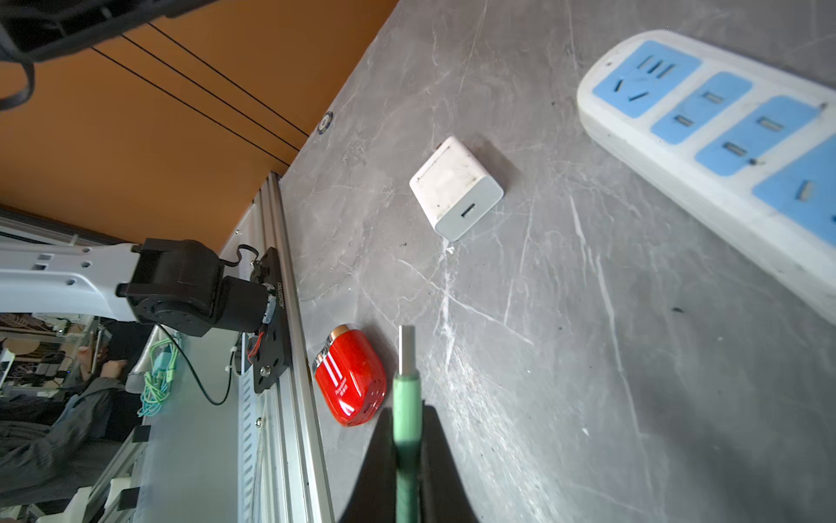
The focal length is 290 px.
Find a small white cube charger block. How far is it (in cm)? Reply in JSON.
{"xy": [457, 191], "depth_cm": 21.0}
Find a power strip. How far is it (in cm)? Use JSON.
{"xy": [724, 127], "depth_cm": 12.4}
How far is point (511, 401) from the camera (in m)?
0.174
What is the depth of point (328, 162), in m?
0.439
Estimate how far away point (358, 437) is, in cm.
24.2
